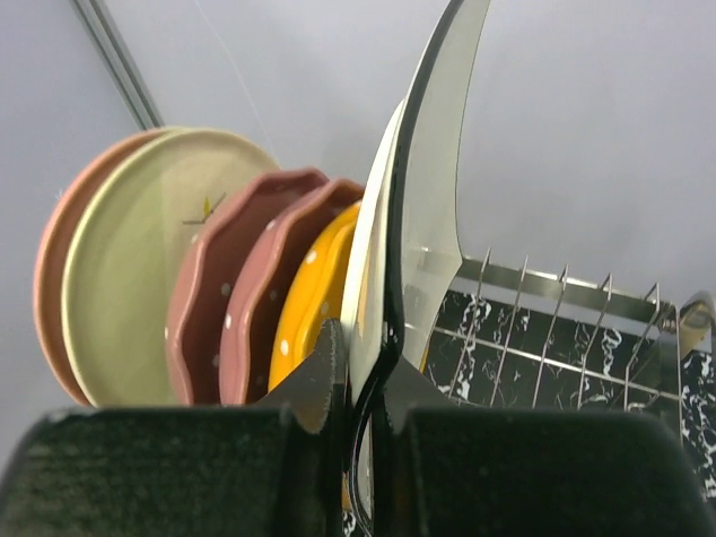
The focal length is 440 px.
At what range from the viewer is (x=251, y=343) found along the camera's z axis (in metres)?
0.200

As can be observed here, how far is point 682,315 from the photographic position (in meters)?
0.302

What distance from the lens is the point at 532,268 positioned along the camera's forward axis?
2.249 ft

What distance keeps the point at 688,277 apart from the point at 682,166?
0.608 ft

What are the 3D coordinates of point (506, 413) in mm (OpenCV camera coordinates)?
(11, 11, 34)

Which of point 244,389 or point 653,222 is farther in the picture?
point 653,222

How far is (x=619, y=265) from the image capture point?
2.018 ft

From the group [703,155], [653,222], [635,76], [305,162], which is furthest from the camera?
[305,162]

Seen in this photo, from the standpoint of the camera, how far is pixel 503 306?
0.763m

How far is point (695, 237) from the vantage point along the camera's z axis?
0.539 meters

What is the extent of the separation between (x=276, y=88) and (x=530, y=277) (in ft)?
1.464

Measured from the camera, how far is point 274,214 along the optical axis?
0.254m

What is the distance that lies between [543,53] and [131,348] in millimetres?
462

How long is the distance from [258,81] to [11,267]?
0.428 meters

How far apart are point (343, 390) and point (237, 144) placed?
256mm

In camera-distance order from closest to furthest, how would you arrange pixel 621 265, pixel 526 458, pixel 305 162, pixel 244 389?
1. pixel 526 458
2. pixel 244 389
3. pixel 621 265
4. pixel 305 162

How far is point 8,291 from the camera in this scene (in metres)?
0.615

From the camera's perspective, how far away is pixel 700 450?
0.578 metres

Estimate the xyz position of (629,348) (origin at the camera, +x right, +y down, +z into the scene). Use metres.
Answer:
(0.428, 0.126, 0.684)

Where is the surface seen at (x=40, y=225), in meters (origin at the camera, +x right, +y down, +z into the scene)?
(-0.457, -0.062, 0.634)

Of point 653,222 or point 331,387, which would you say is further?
point 653,222

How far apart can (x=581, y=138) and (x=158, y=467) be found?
0.566 m

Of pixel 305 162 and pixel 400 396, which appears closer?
pixel 400 396
